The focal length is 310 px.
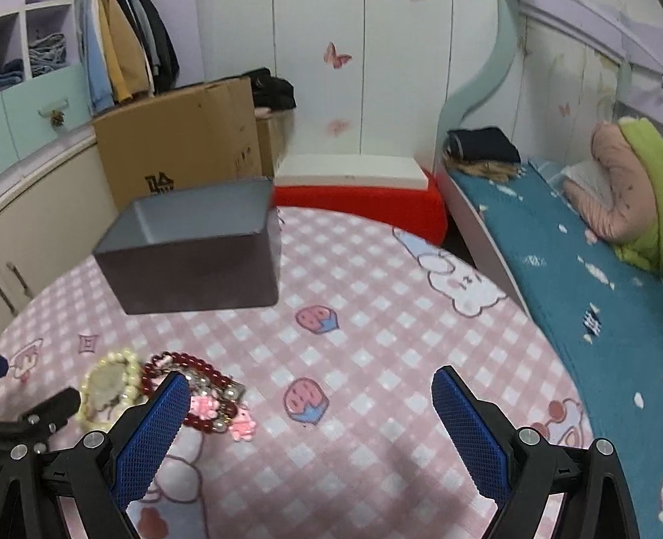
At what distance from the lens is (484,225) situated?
3.110 feet

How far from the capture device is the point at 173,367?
17.9 cm

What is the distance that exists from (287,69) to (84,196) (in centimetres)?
103.0

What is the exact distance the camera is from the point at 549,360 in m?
0.191

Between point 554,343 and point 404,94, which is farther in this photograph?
point 404,94

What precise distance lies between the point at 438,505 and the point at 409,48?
5.070 feet

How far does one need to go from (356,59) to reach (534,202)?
988 mm

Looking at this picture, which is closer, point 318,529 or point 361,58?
point 318,529

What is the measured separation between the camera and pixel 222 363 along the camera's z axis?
0.644 feet

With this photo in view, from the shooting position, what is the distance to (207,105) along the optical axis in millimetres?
667

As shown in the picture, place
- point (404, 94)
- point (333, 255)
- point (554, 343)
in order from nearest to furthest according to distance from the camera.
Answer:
point (333, 255), point (554, 343), point (404, 94)

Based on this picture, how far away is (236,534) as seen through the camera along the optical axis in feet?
0.359

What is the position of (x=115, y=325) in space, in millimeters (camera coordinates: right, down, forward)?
(-188, 47, 218)

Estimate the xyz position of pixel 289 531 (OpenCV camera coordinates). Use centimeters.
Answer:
(-1.8, 13.2, 11.4)

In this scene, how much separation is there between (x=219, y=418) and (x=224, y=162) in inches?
30.75

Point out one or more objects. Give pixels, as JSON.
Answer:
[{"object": "teal cover", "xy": [613, 297]}, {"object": "cream bracelet", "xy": [129, 372]}]

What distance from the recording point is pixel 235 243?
0.198m

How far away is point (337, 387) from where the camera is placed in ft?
0.606
